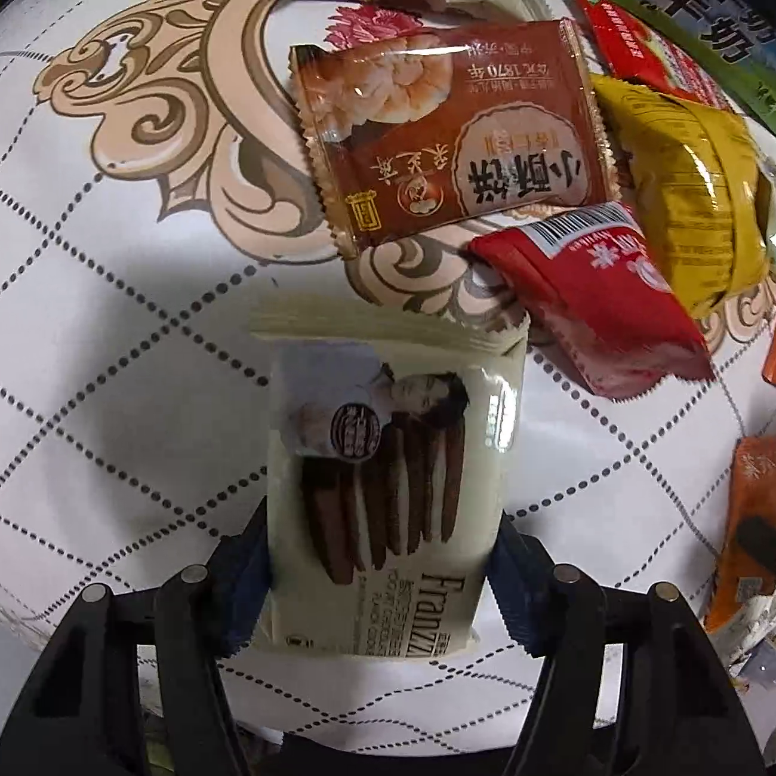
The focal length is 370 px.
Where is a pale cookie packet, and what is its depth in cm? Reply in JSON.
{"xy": [392, 410], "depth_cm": 8.3}
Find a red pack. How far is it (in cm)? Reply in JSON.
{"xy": [581, 270], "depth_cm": 9.1}
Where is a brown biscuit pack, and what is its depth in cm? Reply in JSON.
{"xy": [428, 128], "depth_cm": 8.5}
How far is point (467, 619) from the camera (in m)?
0.089
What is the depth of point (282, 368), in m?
0.085
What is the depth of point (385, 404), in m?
0.083
